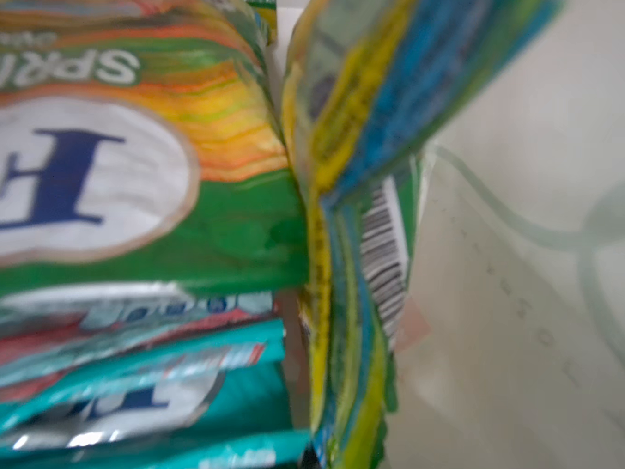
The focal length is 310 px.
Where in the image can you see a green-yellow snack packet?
[348, 253]

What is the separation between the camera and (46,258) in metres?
0.067

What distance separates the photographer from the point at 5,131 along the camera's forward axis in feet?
0.254

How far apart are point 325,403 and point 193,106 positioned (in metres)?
0.082

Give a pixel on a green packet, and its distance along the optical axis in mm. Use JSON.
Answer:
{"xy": [94, 180], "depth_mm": 74}

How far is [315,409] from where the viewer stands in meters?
0.083

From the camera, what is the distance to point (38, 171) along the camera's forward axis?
0.073 metres

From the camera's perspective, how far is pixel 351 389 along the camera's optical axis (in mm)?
76

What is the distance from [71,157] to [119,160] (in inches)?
0.39

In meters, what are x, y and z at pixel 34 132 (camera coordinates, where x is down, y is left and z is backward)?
(-0.022, 0.063, -0.078)

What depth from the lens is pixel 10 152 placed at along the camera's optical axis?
0.075m

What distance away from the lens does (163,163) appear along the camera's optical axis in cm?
7.8

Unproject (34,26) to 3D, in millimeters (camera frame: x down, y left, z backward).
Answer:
(-53, 75, -95)

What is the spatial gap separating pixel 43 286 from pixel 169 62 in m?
0.064

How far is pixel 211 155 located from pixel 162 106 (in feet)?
0.061

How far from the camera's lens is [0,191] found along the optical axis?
71mm
